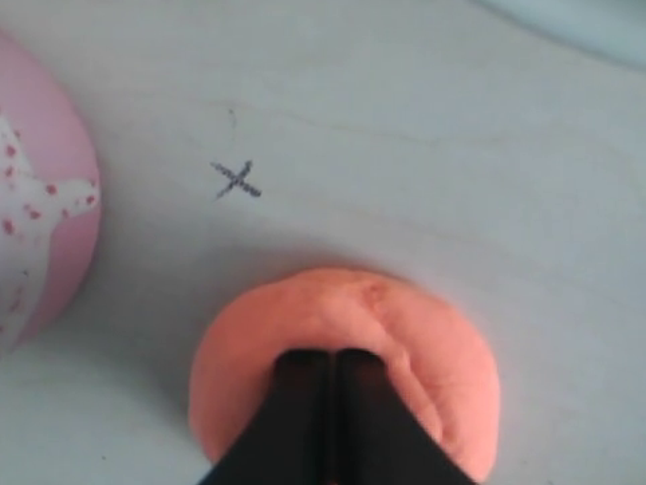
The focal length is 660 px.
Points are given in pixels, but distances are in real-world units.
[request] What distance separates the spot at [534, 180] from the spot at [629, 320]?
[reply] About 1.2 inches.
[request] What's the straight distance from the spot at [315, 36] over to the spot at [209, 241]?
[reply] About 1.7 inches.
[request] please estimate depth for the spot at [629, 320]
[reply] About 4.6 inches.
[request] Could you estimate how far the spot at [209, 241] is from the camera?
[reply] About 4.9 inches.
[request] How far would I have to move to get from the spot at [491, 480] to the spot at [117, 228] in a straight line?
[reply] About 3.4 inches.
